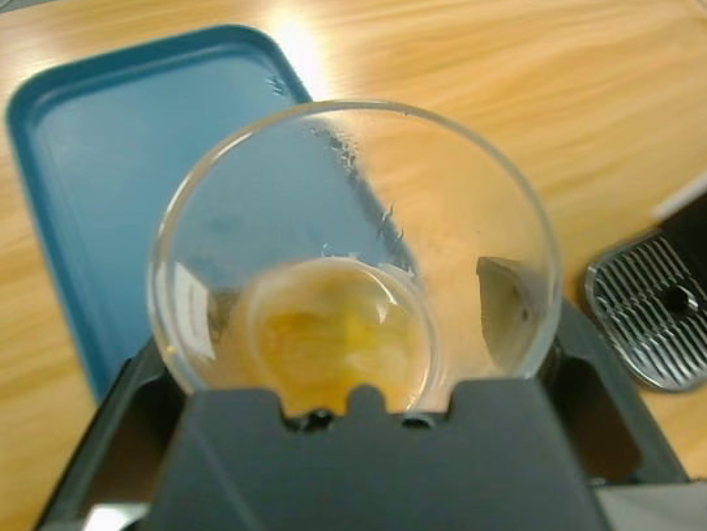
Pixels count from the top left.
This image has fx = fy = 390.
Prompt: I want to know how far the tray at x=97, y=179 is from the camera.
Response: Roughly 22.6 cm.

Prompt: Estimate how far from the lens the surface at x=380, y=518 is.
Response: I'd estimate 4.0 cm.

Prompt: Which is closer to where the photo was taken from, the surface at x=331, y=29 or the surface at x=103, y=135?
Response: The surface at x=103, y=135, by the look of it.

Prompt: How far from the camera would you say the surface at x=510, y=51 is?
Response: About 32.3 cm.

Prompt: Camera-to-surface at x=17, y=380 range?
Response: The surface at x=17, y=380 sits about 17.6 cm away.

